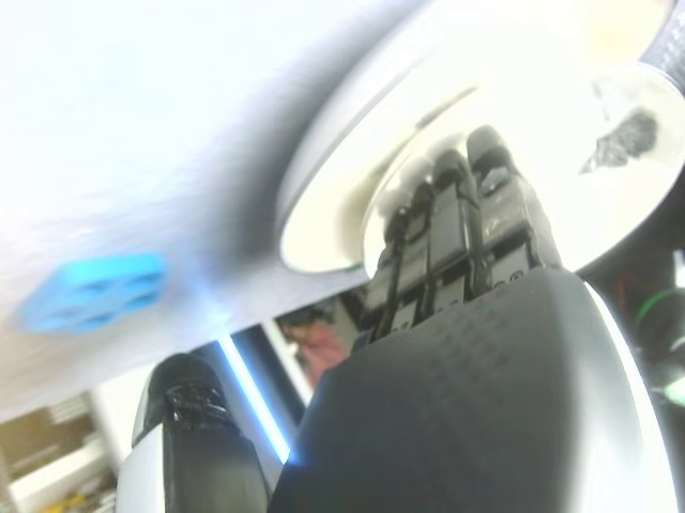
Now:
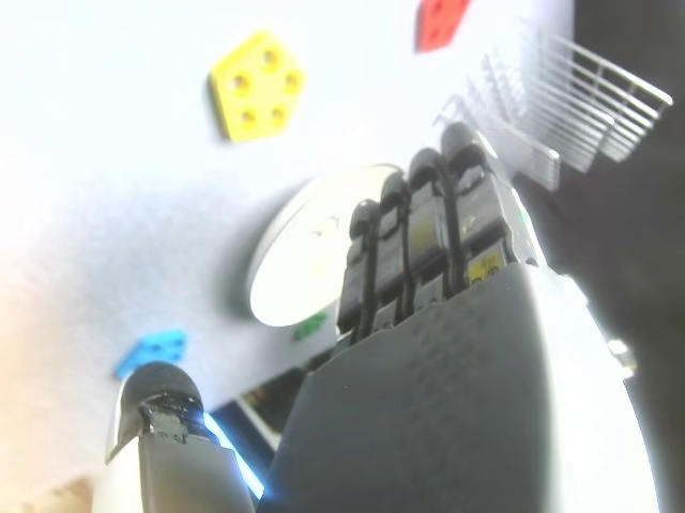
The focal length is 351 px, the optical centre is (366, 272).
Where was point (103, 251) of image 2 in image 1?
out of view
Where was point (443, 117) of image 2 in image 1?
out of view
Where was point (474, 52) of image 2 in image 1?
out of view
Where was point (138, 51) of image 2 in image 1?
out of view
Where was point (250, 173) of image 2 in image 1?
out of view
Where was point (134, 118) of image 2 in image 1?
out of view
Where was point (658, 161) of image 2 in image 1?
out of view
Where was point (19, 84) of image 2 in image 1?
out of view
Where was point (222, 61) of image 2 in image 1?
out of view
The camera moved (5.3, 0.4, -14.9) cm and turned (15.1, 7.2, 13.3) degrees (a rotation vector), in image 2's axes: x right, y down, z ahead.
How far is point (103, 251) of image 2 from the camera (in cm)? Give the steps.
Same point in image 1: out of view, so can't triangulate
Depth ≈ 18.6 cm
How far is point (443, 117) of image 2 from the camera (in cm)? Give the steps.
Same point in image 1: out of view, so can't triangulate
Depth ≈ 35.9 cm
